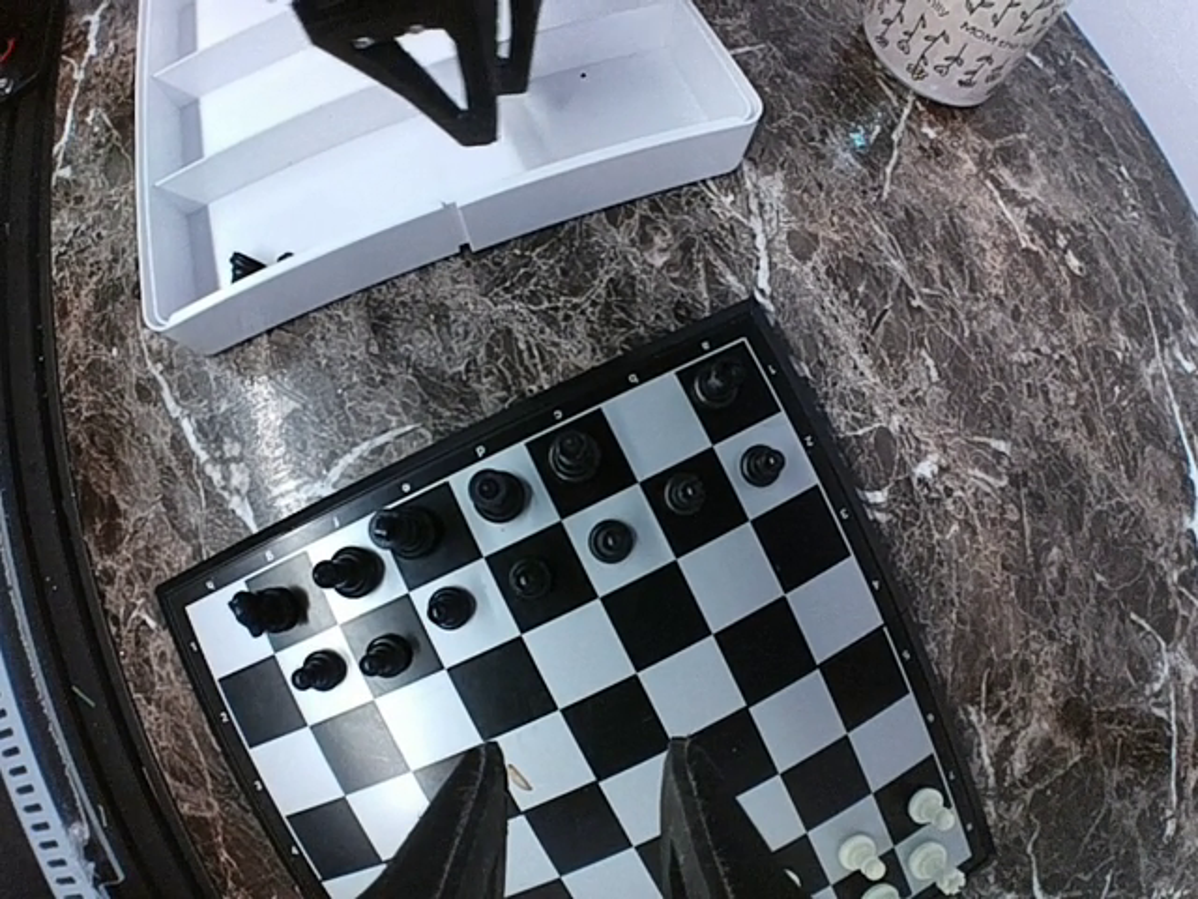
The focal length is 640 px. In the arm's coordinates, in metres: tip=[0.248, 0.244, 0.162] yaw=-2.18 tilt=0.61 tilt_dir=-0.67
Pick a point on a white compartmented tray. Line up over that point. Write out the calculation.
White compartmented tray: at (272, 150)
Going straight down, the gripper lands at: (572, 652)
Offset right in the picture ≈ -0.139 m
Offset up in the picture ≈ 0.217 m
Picture right, in the arm's axes = (cos(yaw), sin(yaw)) = (cos(-2.18), sin(-2.18)) = (-0.572, -0.820)
Picture up, in the arm's axes = (-sin(yaw), cos(yaw)) = (0.820, -0.572)
Move = offset right * picture right + offset up * picture up = -0.139 * (-0.572, -0.820) + 0.217 * (0.820, -0.572) = (0.257, -0.010) m
New position = tip + move = (0.248, 0.244) + (0.257, -0.010) = (0.505, 0.234) m
Length of the move = sqrt(0.257^2 + (-0.010)^2) = 0.257 m
Lined up to begin with (within 0.02 m)? 0.257 >= 0.02, so no
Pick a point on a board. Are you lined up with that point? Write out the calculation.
Board: at (751, 632)
Going straight down, the gripper lands at: (572, 652)
Offset right in the picture ≈ 0.067 m
Offset up in the picture ≈ 0.005 m
Picture right, in the arm's axes = (cos(yaw), sin(yaw)) = (cos(-2.18), sin(-2.18)) = (-0.572, -0.820)
Picture up, in the arm's axes = (-sin(yaw), cos(yaw)) = (0.820, -0.572)
Move = offset right * picture right + offset up * picture up = 0.067 * (-0.572, -0.820) + 0.005 * (0.820, -0.572) = (-0.034, -0.058) m
New position = tip + move = (0.248, 0.244) + (-0.034, -0.058) = (0.214, 0.186) m
Length of the move = sqrt((-0.034)^2 + (-0.058)^2) = 0.067 m
Lined up (within 0.02 m)? 0.067 >= 0.02, so no
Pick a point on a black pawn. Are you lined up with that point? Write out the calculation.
Black pawn: at (322, 669)
Going straight down, the gripper lands at: (572, 652)
Offset right in the picture ≈ -0.093 m
Offset up in the picture ≈ -0.009 m
Picture right, in the arm's axes = (cos(yaw), sin(yaw)) = (cos(-2.18), sin(-2.18)) = (-0.572, -0.820)
Picture up, in the arm's axes = (-sin(yaw), cos(yaw)) = (0.820, -0.572)
Move = offset right * picture right + offset up * picture up = -0.093 * (-0.572, -0.820) + (-0.009) * (0.820, -0.572) = (0.046, 0.081) m
New position = tip + move = (0.248, 0.244) + (0.046, 0.081) = (0.294, 0.325) m
Length of the move = sqrt(0.046^2 + 0.081^2) = 0.093 m
Lined up (within 0.02 m)? 0.093 >= 0.02, so no
